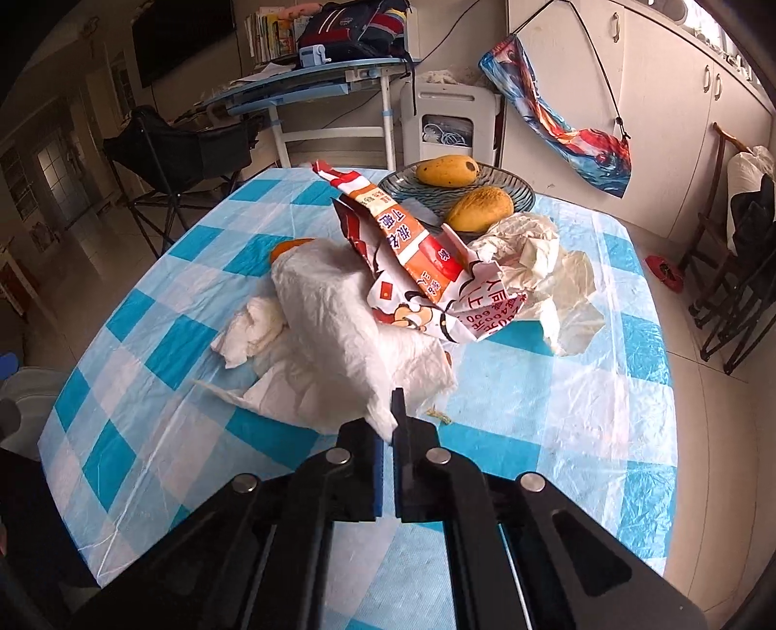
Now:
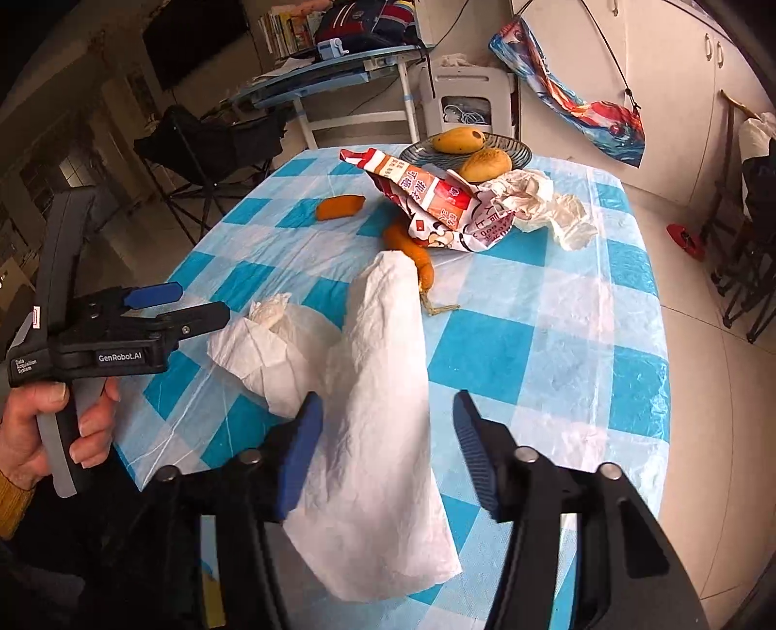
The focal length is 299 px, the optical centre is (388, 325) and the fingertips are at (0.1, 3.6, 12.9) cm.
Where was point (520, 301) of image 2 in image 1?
[524, 411]
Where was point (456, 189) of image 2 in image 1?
[446, 252]
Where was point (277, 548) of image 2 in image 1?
out of view
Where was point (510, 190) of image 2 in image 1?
[503, 252]
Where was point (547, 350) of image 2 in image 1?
[555, 477]
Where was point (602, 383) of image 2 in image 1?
[610, 510]
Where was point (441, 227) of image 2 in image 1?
[416, 299]
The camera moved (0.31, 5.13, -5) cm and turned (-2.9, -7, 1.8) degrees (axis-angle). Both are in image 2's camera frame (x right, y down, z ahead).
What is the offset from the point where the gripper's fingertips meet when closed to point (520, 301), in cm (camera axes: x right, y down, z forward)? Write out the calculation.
Same point in image 1: (524, 411)
Lens distortion: too large to triangulate
Depth ≈ 18.4 cm
Right of the camera ≈ 8.7 cm
Down from the camera ≈ -1.6 cm
Offset = (right, down, depth) − fingertips = (8.7, -1.6, 18.4) − (0.1, 3.6, 12.9) = (8.6, -5.2, 5.5) cm
If I closed now, would that point be between the fingertips? no
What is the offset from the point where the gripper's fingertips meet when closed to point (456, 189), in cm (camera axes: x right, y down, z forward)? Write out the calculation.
Same point in image 1: (446, 252)
Lens distortion: too large to triangulate
Depth ≈ 22.1 cm
Right of the camera ≈ 5.5 cm
Down from the camera ≈ -11.0 cm
Offset = (right, down, depth) − fingertips = (5.5, -11.0, 22.1) − (0.1, 3.6, 12.9) = (5.4, -14.6, 9.2) cm
If I closed now, would that point be between the fingertips? no
